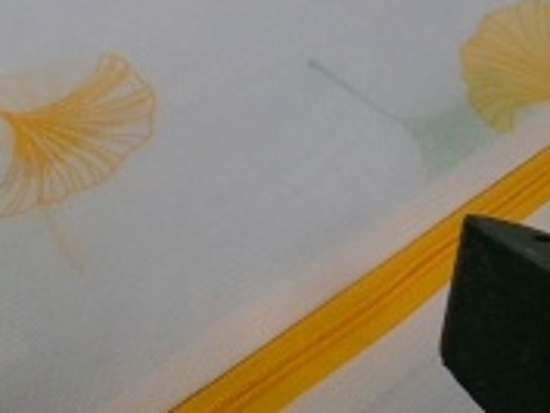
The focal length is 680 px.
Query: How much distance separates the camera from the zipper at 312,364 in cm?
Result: roughly 13.5 centimetres
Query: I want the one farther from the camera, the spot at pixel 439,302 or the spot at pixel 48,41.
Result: the spot at pixel 48,41
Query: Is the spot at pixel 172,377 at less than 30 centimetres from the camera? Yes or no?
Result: yes
